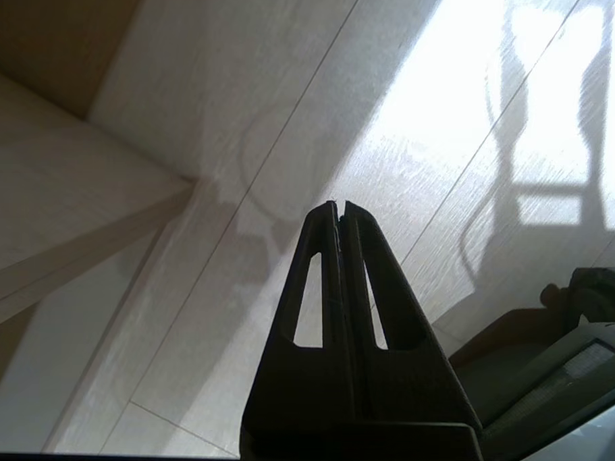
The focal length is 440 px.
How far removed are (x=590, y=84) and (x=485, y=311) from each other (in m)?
0.28

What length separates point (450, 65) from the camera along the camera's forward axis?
470 mm

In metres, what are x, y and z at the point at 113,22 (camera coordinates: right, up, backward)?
(-0.205, 0.220, -0.457)

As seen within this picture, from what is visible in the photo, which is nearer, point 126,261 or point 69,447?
point 126,261

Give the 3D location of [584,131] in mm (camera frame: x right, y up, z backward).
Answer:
(309, 110, -488)

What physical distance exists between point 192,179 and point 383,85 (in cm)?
23.7

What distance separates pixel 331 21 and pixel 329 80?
0.06 metres

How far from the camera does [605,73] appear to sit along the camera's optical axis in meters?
0.47

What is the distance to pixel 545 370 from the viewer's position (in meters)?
0.35

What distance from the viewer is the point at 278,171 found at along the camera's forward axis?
1.628 ft

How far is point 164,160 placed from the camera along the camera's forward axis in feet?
1.61

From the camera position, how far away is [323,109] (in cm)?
48.1

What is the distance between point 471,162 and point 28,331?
0.53m

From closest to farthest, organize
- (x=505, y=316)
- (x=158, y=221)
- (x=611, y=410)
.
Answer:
(x=611, y=410), (x=158, y=221), (x=505, y=316)

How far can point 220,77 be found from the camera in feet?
1.55

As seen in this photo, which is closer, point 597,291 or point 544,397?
point 544,397

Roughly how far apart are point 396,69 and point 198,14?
0.22 m

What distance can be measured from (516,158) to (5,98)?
1.711 feet

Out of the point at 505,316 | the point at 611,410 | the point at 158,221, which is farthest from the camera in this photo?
the point at 505,316

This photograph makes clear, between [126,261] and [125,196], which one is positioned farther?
[126,261]

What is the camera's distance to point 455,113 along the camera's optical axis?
1.584 feet

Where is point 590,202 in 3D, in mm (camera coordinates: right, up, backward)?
(327, 32, -507)

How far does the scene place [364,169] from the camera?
497mm
